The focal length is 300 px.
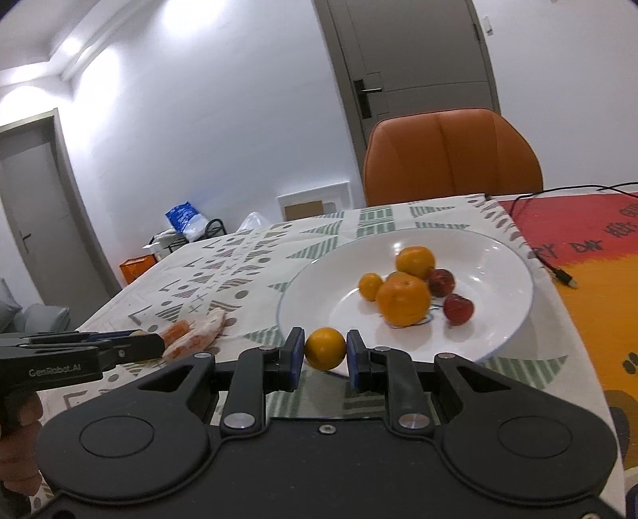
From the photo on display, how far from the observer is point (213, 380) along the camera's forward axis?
3.28 inches

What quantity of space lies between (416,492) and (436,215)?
1.389 feet

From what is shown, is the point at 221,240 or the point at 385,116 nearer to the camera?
the point at 221,240

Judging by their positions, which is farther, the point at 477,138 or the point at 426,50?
the point at 426,50

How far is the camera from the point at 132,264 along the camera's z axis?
86.97 inches

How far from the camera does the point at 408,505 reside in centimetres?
3.4

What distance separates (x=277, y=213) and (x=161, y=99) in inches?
48.28

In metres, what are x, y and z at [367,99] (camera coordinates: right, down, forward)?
(0.221, -0.909, 1.467)

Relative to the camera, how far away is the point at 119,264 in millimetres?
2380

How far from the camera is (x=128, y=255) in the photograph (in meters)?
2.366

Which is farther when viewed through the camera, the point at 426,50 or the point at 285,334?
the point at 426,50

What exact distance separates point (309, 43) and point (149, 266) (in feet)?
6.760

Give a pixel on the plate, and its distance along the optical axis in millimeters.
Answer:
(507,256), 224 millimeters

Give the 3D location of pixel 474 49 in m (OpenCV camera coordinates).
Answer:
(0.816, -1.186, 1.182)

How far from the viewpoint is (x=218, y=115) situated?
1.650 metres

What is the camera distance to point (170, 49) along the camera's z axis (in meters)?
1.443

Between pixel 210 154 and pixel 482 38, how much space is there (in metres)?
1.839

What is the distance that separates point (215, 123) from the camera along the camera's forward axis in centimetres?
168.1
